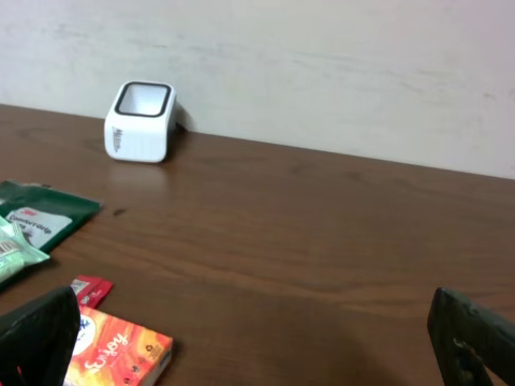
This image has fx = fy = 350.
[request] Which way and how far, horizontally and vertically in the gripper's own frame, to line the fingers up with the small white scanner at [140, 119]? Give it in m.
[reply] left by 0.155 / down by 0.038
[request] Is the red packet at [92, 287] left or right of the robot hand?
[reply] left
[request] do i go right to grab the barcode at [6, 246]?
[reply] nope
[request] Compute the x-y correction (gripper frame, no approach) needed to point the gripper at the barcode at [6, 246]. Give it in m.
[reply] left by 0.208 / down by 0.093
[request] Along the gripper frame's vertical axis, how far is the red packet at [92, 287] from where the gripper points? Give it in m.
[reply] down by 0.127
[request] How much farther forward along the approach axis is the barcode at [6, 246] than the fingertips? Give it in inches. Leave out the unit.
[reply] 6.9
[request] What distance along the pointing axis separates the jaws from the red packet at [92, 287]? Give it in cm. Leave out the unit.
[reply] 16.3
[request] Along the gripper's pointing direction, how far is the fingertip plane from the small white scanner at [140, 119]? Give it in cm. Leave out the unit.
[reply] 40.7
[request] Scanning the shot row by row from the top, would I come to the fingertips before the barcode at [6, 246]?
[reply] nope
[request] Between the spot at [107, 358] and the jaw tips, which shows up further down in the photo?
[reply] the spot at [107, 358]
